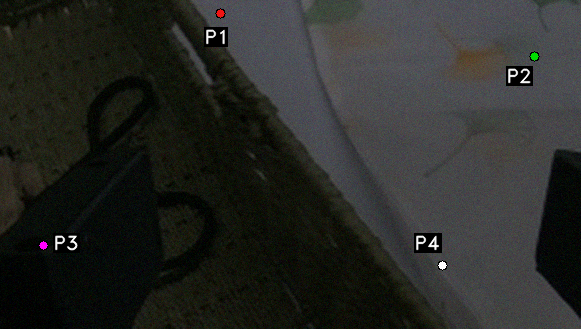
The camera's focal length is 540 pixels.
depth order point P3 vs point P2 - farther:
point P2
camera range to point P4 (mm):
246
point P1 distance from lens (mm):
403
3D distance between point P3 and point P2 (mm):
379
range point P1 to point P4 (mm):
252
